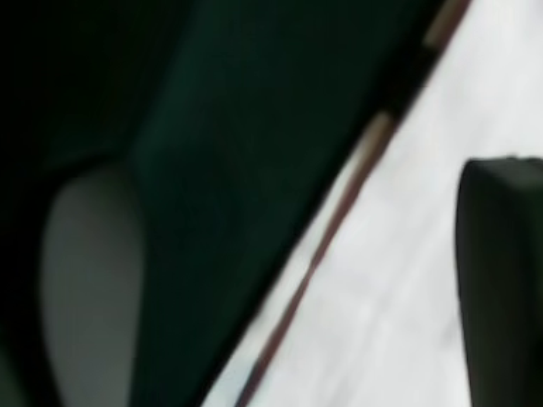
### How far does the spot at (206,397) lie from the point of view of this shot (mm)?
200 mm

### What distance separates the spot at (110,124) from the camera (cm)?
19.2 cm

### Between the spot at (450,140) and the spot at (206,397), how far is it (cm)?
9.4 cm

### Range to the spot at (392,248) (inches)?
8.1 in

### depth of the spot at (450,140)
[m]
0.205 m

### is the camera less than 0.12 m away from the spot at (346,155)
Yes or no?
No

